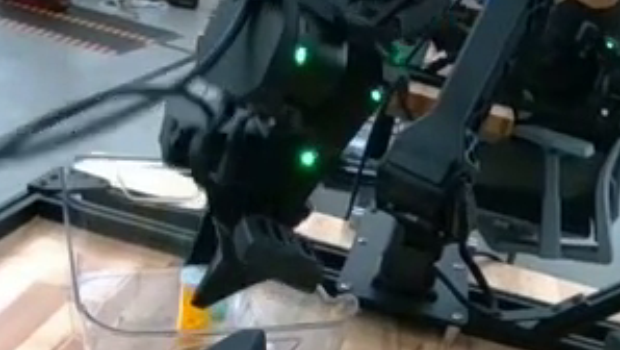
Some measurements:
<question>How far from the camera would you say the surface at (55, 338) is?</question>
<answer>51.4 centimetres</answer>
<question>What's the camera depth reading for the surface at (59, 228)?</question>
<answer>66.5 centimetres</answer>
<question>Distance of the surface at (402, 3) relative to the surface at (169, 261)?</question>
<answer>36.5 centimetres</answer>
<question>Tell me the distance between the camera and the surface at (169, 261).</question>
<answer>64.9 centimetres</answer>
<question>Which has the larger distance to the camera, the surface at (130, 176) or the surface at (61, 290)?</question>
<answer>The surface at (130, 176)</answer>
